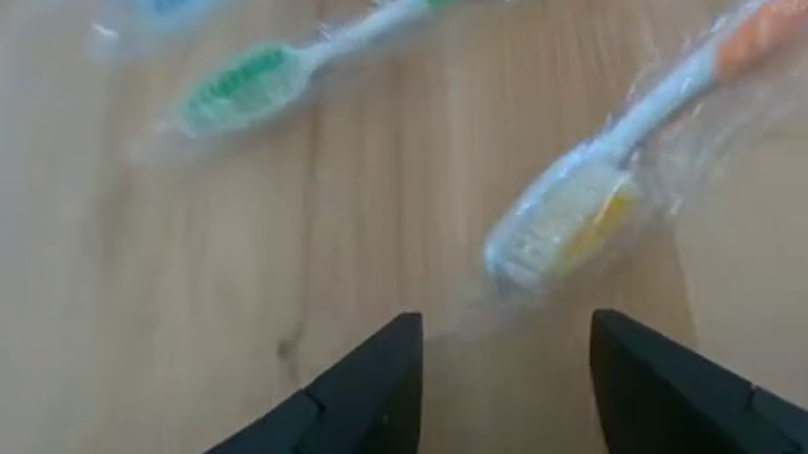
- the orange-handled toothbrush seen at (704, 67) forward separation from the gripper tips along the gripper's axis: 4.4 centimeters
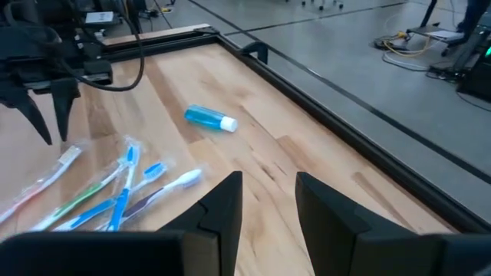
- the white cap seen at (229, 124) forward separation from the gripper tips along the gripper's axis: 29.6 centimeters
